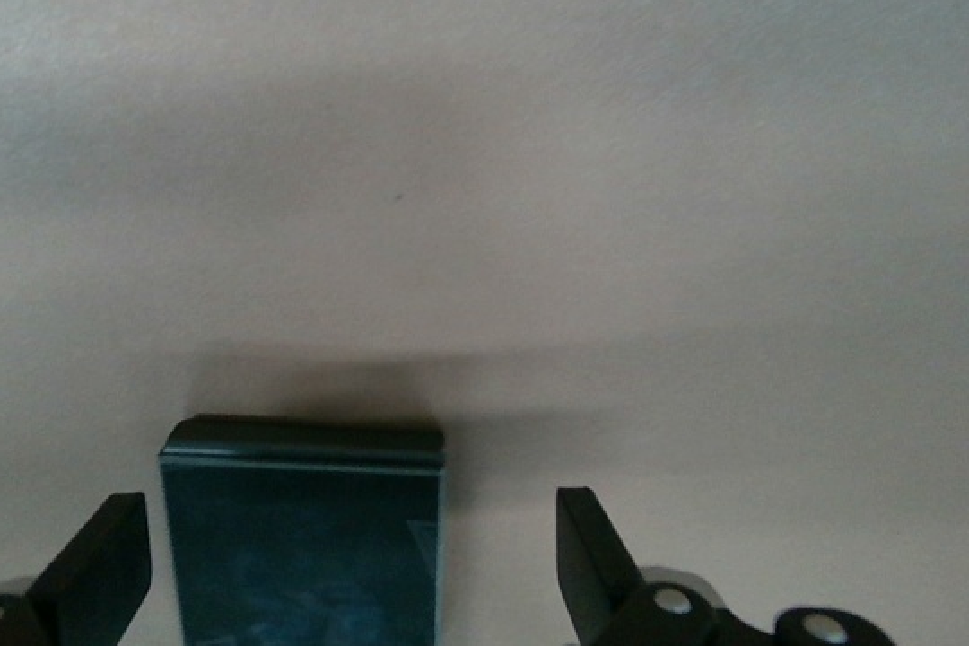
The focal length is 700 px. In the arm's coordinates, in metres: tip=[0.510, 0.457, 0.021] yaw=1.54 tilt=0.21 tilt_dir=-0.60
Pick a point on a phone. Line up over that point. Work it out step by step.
Phone: pixel (302, 544)
Spot straight below the gripper: (355, 495)
Gap right in the picture ~ -0.014 m
Gap up in the picture ~ -0.015 m
Picture right, in the arm's axes = (cos(yaw), sin(yaw)) = (cos(1.54), sin(1.54)) = (0.031, 1.000)
Picture up, in the arm's axes = (-sin(yaw), cos(yaw)) = (-1.000, 0.031)
Move = gap right * picture right + gap up * picture up = -0.014 * (0.031, 1.000) + (-0.015) * (-1.000, 0.031) = (0.015, -0.014) m
New position = tip + move = (0.510, 0.457) + (0.015, -0.014) = (0.525, 0.443) m
Length of the move = sqrt(0.015**2 + (-0.014)**2) = 0.021 m
Lined up to begin with (within 0.02 m)? 0.021 >= 0.02, so no
